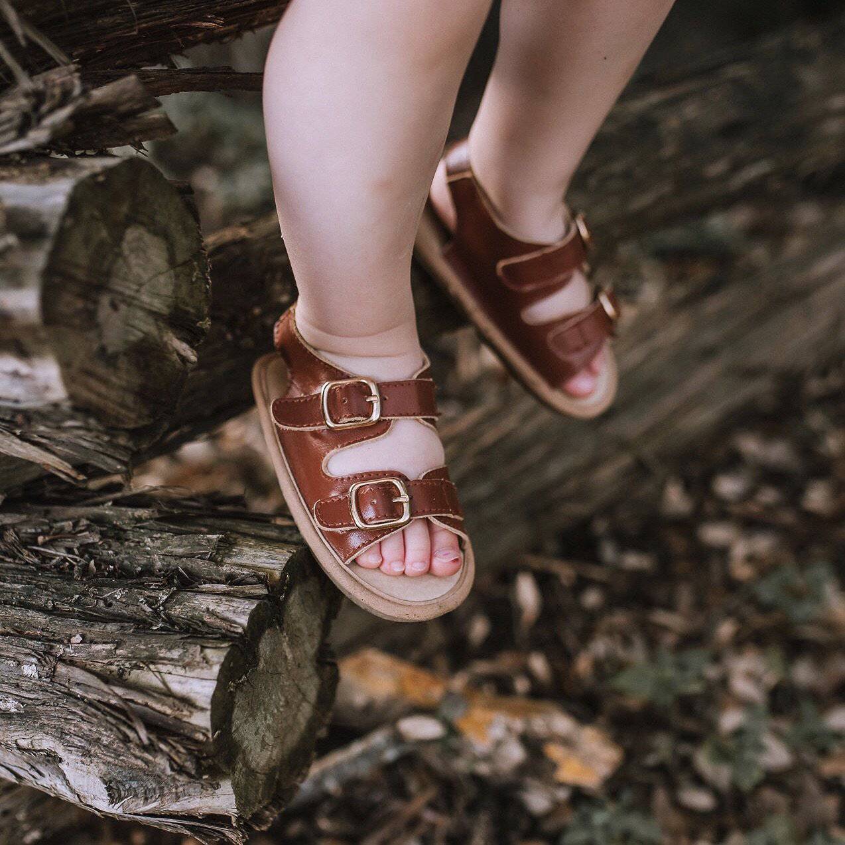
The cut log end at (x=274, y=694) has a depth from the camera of 0.43 m.
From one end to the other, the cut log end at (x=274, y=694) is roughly 0.10 m.
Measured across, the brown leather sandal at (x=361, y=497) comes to 0.07 m.
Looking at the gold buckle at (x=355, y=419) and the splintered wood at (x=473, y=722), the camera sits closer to the gold buckle.
